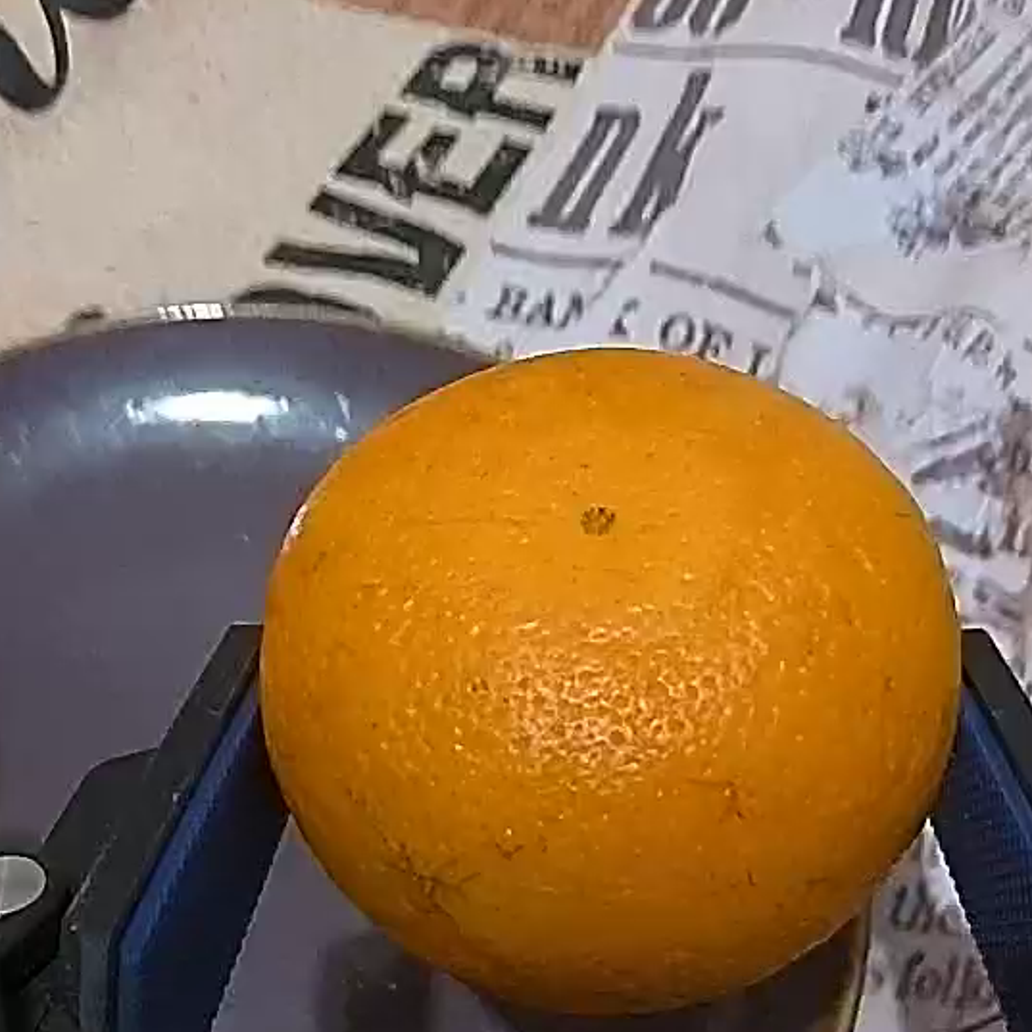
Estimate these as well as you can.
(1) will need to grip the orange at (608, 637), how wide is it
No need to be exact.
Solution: 57 millimetres
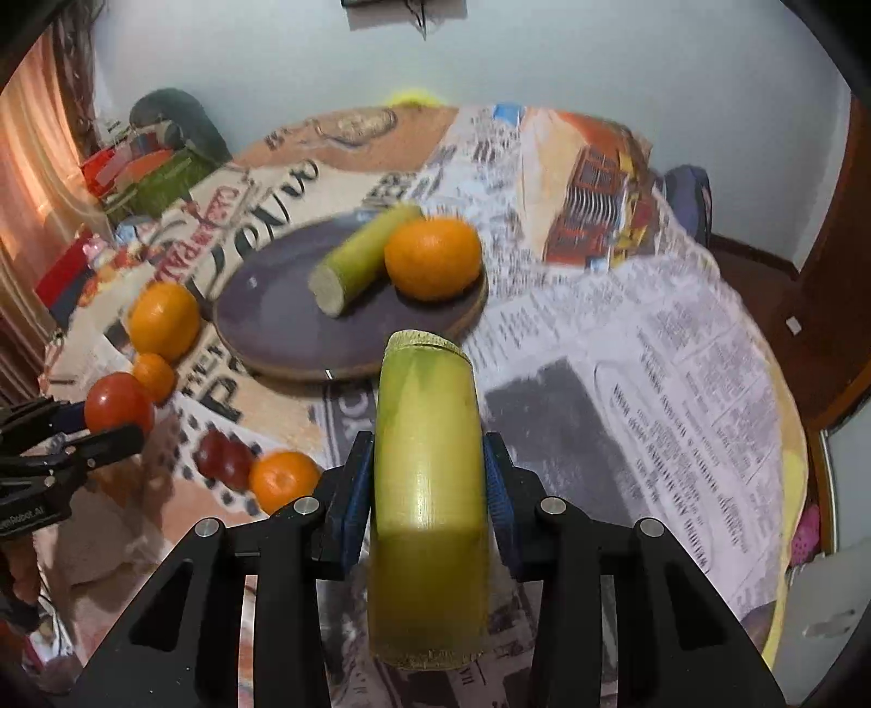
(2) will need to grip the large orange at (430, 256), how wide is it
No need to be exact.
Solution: 58 millimetres
